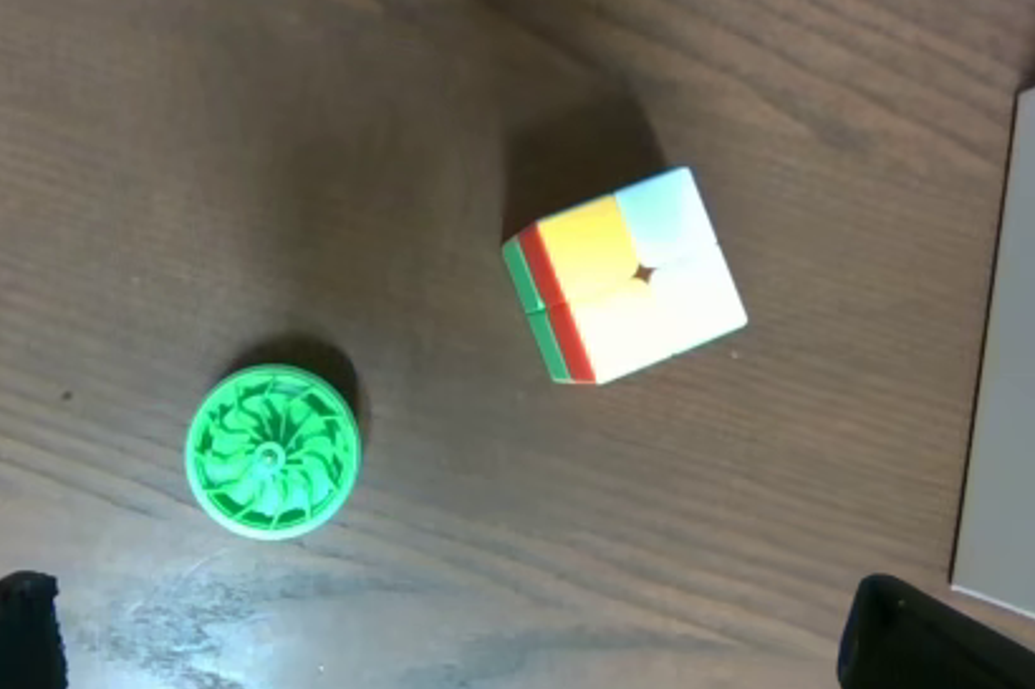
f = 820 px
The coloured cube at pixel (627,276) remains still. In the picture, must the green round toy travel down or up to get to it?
Up
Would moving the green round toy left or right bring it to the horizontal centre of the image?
Right
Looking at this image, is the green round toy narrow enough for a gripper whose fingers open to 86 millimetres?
Yep
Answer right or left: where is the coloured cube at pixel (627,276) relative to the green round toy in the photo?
Right
